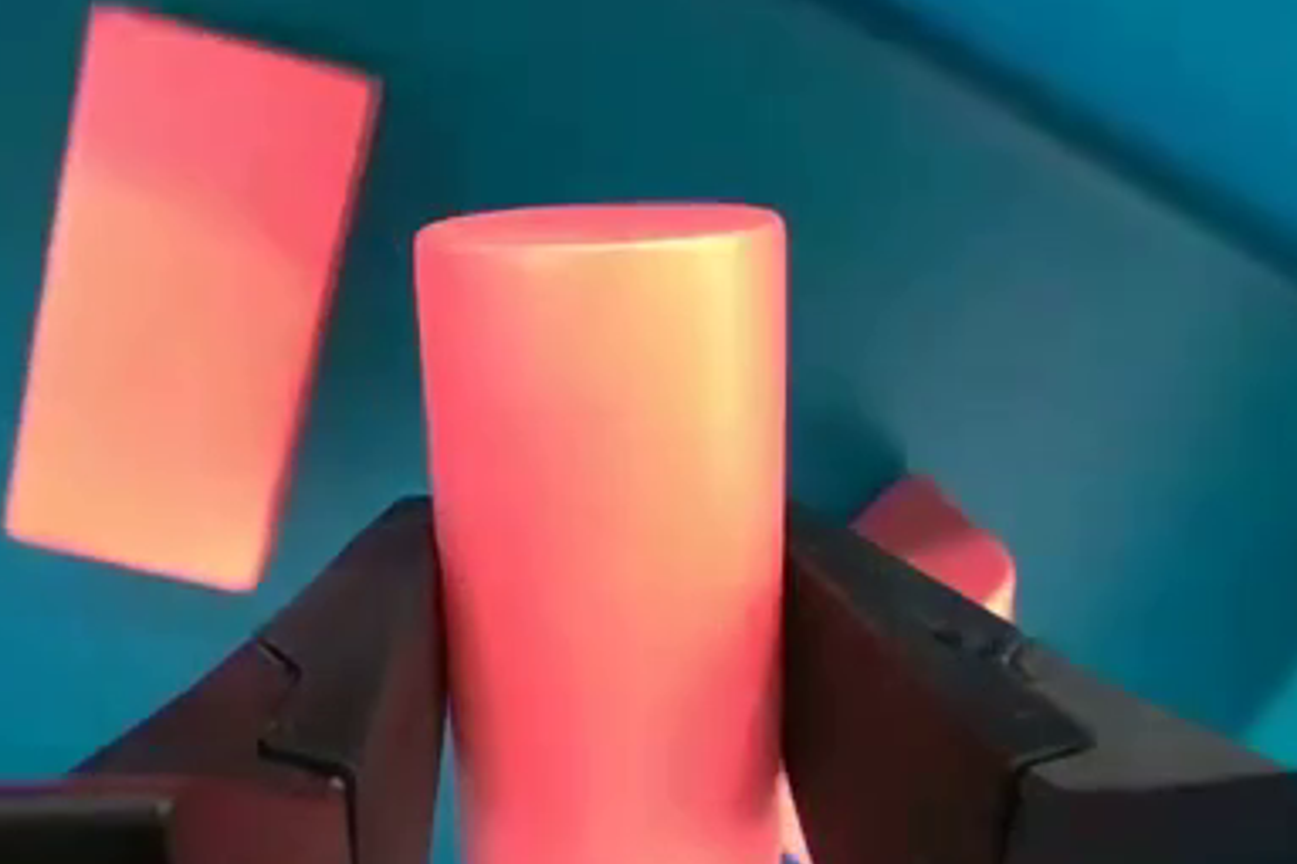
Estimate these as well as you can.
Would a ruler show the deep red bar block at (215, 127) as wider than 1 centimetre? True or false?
true

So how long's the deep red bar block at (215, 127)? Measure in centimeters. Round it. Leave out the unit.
7

